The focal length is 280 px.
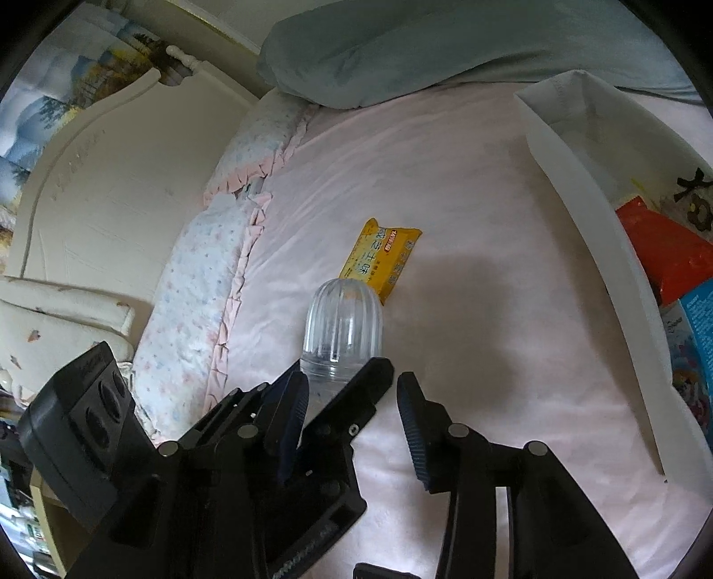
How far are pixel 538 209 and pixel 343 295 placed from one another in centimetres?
22.8

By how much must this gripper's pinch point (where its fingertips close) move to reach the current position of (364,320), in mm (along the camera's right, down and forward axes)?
(8, -32, 20)

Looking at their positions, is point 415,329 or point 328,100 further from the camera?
point 328,100

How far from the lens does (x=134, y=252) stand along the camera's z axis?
0.635 metres

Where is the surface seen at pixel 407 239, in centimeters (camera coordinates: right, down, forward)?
(6.9, -8.4, 30.5)

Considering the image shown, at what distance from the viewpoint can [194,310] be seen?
20.68 inches

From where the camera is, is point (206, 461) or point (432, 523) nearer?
point (206, 461)

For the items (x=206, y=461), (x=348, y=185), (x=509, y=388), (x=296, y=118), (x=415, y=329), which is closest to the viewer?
(x=206, y=461)

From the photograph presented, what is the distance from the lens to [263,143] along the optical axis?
0.652 m

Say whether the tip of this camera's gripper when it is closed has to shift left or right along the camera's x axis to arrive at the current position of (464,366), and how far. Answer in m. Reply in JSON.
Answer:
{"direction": "right", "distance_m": 0.101}

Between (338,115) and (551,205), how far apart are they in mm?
651

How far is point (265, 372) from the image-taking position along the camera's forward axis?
0.398 m

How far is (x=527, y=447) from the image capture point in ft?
0.207

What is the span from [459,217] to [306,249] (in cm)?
25.9

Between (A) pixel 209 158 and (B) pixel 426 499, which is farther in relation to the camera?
(A) pixel 209 158

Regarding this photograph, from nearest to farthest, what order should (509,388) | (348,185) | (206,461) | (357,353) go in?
(206,461) → (357,353) → (509,388) → (348,185)

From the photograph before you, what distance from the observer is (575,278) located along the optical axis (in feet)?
0.578

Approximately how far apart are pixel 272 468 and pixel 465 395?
193 millimetres

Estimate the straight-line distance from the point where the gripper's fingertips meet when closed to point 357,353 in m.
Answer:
0.022

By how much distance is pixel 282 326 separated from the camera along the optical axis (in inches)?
16.27

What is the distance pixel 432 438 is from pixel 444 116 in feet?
1.607

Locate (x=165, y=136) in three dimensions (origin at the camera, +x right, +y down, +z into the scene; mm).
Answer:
(-615, -589, 629)

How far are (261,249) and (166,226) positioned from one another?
43.9cm

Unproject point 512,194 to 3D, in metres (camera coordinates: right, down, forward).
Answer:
(0.180, -0.128, 0.242)

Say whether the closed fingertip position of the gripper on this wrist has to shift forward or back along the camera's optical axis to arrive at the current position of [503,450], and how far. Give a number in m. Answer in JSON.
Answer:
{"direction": "back", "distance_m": 0.062}

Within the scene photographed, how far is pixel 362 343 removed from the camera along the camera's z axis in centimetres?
14.8

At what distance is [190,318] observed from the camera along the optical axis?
520 millimetres
